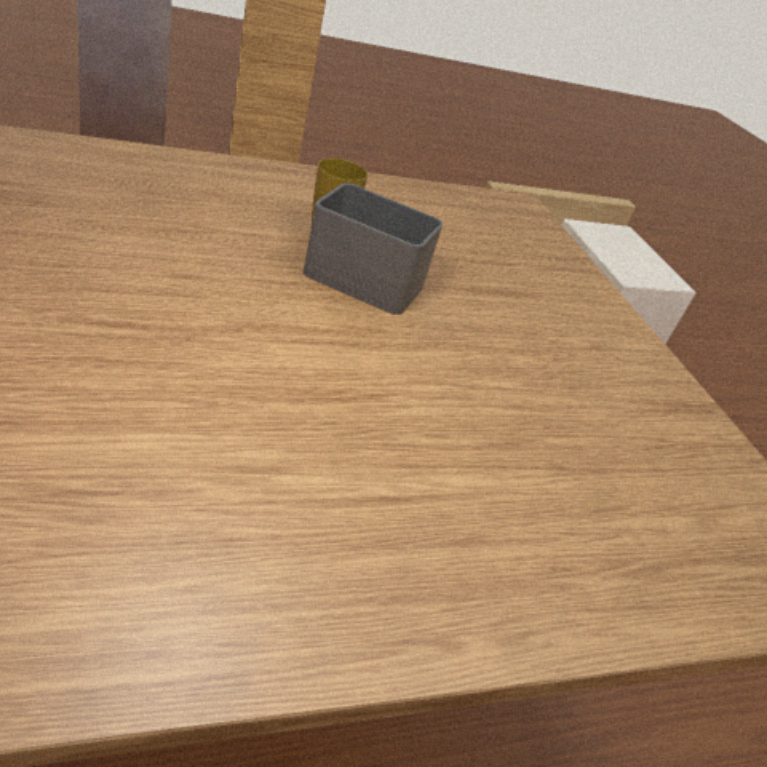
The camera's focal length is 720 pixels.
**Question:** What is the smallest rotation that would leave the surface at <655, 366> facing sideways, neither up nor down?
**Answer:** 90°

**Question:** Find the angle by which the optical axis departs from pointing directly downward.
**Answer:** 53°

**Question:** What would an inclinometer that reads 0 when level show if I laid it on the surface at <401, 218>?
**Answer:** 90°

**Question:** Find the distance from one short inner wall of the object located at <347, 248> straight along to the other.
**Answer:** 0.171 m

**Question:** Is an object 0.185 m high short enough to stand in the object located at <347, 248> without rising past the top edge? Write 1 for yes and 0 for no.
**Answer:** 0

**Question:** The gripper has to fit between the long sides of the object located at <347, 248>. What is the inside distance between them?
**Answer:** 0.115 m

